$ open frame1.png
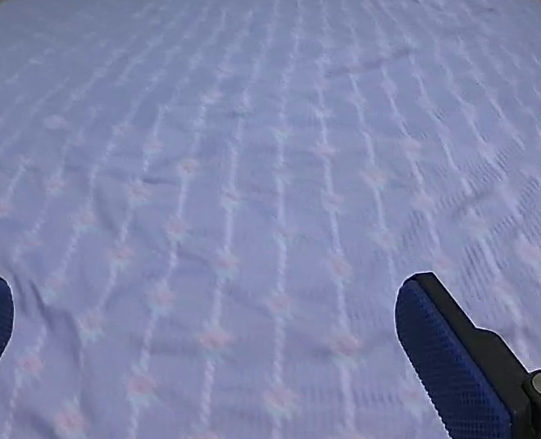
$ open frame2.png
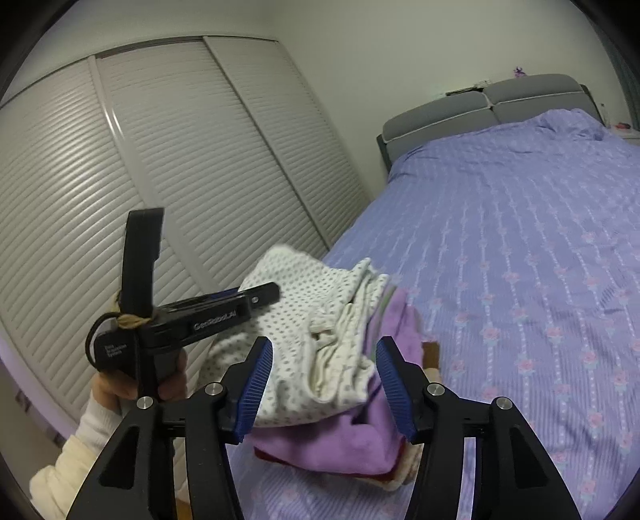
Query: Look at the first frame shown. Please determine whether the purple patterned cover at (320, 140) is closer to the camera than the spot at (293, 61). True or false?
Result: True.
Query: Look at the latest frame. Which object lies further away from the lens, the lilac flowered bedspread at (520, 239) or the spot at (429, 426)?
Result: The lilac flowered bedspread at (520, 239).
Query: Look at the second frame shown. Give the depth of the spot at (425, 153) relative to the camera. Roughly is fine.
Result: 1.29m.
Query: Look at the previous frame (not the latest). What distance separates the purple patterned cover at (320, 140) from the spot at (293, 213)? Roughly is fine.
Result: 0.13m.
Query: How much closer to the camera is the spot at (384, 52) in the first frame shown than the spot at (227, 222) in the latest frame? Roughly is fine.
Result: 0.46m.
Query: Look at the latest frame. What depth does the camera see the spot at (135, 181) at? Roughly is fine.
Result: 0.82m.
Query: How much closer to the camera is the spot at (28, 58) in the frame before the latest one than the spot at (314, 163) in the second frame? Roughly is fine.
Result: 1.05m.
